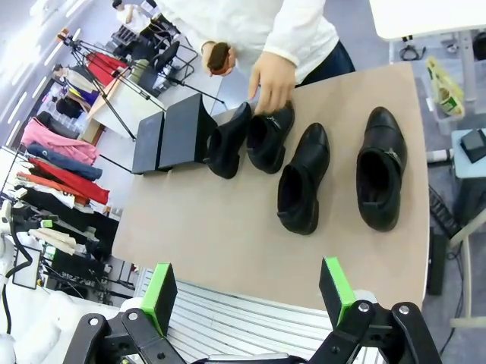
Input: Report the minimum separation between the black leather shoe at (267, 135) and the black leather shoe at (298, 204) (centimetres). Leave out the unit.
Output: 7
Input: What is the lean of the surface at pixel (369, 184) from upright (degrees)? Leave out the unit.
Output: 48
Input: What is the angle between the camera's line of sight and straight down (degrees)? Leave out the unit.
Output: 48
